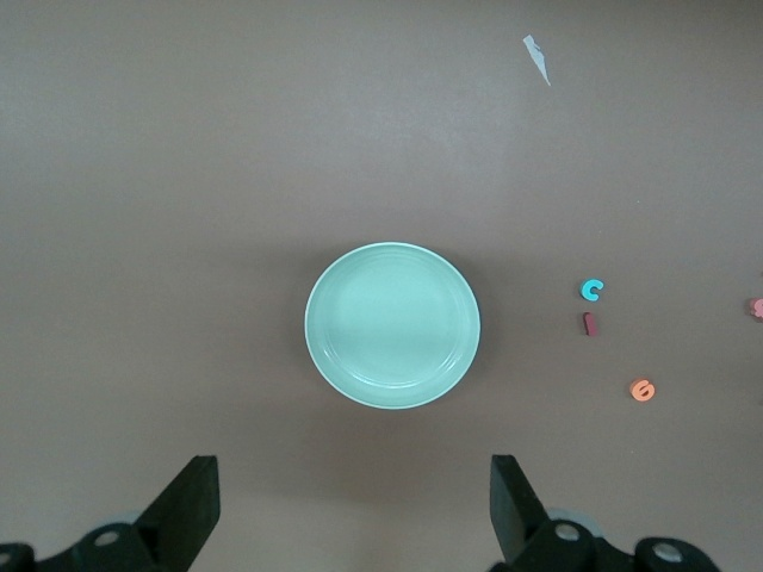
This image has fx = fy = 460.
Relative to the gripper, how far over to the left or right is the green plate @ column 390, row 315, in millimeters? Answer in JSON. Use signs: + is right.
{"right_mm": 16}
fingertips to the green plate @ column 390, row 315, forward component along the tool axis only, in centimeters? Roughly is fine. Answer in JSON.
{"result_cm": 38}
